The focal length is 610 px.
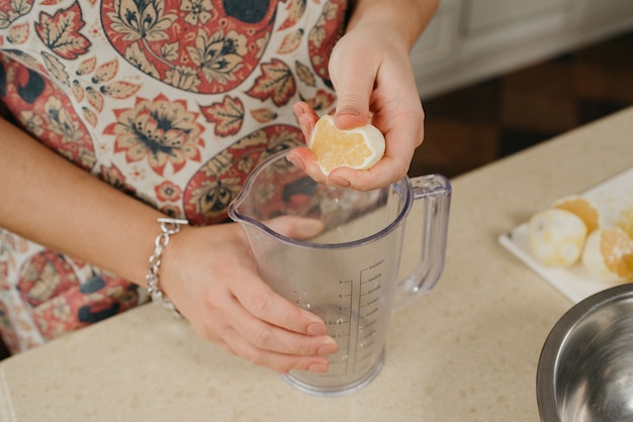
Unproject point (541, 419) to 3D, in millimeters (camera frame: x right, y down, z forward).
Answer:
(172, 160, 464)

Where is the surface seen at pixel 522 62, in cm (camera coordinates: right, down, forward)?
(89, -65, 263)

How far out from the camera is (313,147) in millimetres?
573

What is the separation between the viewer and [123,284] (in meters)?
0.80

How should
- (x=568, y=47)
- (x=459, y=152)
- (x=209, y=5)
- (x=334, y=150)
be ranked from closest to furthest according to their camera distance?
(x=334, y=150) → (x=209, y=5) → (x=459, y=152) → (x=568, y=47)

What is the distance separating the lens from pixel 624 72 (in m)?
2.57

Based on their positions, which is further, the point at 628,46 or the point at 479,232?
the point at 628,46

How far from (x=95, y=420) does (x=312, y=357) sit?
0.23 meters

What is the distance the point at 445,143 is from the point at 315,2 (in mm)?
1593

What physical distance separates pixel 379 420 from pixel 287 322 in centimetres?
14

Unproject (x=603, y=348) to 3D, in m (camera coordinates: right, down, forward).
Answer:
(0.27, 0.13, 0.58)

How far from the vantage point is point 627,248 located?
672 millimetres

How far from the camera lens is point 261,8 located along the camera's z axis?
70 cm

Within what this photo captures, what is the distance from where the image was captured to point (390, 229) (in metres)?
0.51

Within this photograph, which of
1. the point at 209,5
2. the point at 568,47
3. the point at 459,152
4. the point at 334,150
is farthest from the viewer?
the point at 568,47

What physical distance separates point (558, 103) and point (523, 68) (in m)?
0.29

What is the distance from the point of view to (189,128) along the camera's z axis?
28.7 inches

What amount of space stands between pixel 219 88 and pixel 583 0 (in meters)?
2.36

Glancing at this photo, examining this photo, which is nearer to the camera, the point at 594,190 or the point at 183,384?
the point at 183,384

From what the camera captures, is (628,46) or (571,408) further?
(628,46)

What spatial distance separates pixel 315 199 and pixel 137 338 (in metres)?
0.26

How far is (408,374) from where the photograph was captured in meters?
0.64

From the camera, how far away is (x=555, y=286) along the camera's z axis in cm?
71
